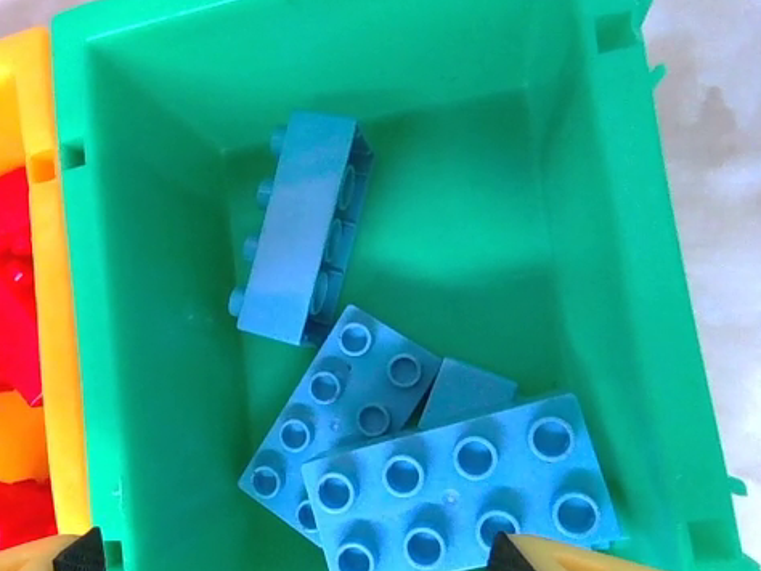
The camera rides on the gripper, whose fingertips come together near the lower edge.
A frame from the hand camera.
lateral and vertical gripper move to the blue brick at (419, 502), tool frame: Right 2.9 centimeters, down 2.4 centimeters.
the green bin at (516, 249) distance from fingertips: 12.8 centimeters.
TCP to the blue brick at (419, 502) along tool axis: 4.1 centimeters.
